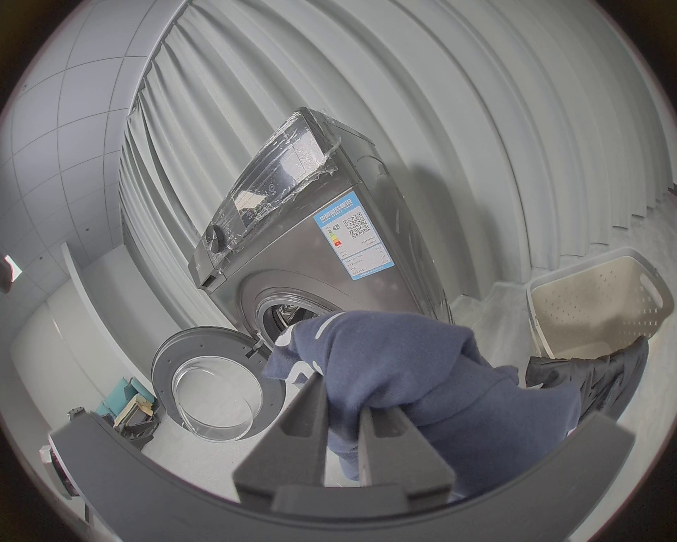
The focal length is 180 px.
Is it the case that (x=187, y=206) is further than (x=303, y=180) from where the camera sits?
Yes

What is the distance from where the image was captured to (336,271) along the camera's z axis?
0.916 ft

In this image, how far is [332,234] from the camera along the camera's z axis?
0.247 m

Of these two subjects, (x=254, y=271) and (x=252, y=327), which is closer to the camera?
(x=254, y=271)

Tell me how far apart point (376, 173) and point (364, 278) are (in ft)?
0.678

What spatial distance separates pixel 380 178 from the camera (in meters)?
0.351

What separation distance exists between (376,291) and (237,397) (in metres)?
0.583

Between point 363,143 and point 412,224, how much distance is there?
0.236m

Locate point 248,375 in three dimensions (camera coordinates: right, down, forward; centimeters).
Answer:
(-28.8, 33.4, 49.4)

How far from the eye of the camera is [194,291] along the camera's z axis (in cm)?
141.0

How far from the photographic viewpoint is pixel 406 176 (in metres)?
0.674

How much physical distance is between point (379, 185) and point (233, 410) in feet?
2.546

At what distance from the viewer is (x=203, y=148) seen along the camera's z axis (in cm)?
83.9

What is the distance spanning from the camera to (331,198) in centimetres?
22.1

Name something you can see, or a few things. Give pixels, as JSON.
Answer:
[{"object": "navy garment", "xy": [424, 373]}]

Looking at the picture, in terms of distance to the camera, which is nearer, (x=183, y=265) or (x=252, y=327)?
(x=252, y=327)

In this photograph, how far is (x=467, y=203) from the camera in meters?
0.618

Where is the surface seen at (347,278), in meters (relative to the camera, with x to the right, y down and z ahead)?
(0.012, 0.013, 0.280)
